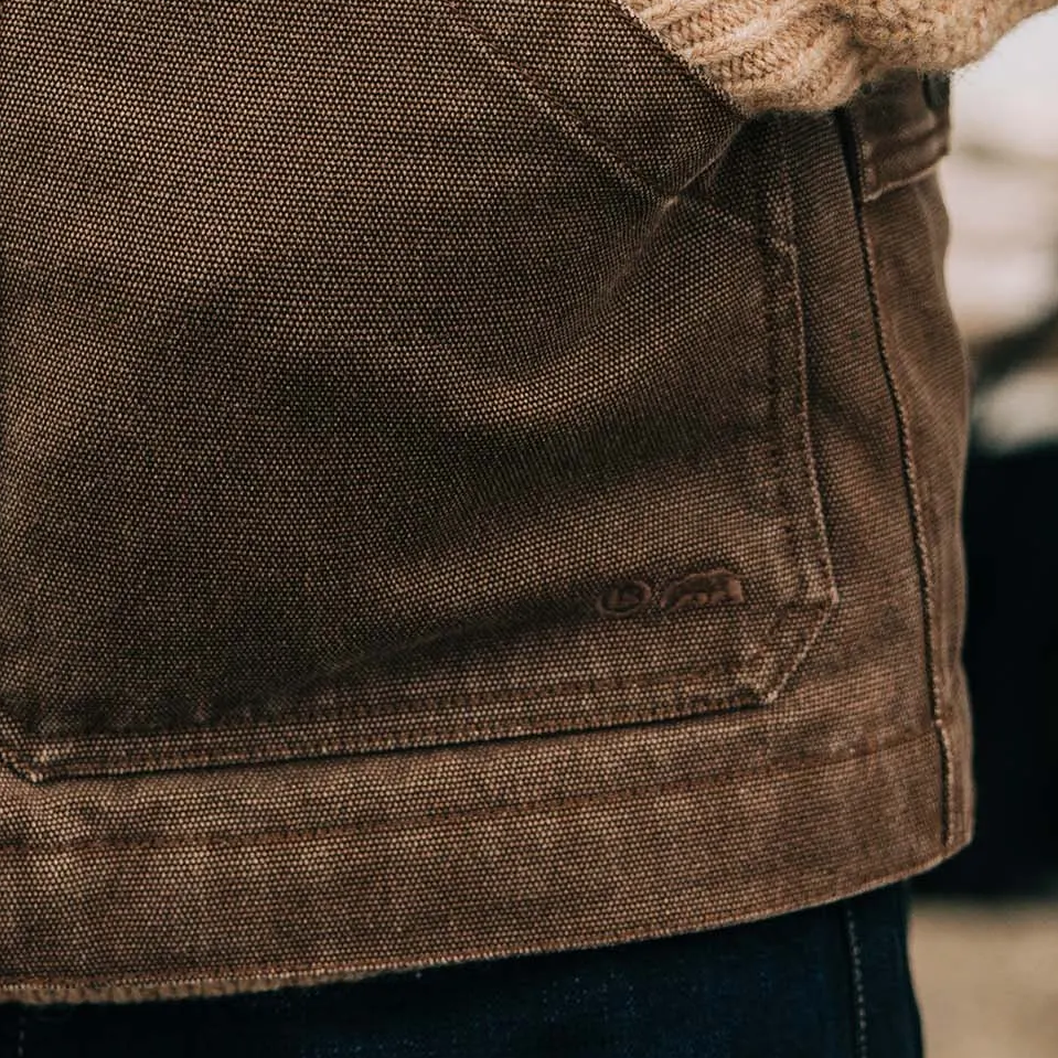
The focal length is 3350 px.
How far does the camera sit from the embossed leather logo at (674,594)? The camera is 662 millimetres from the embossed leather logo at (674,594).
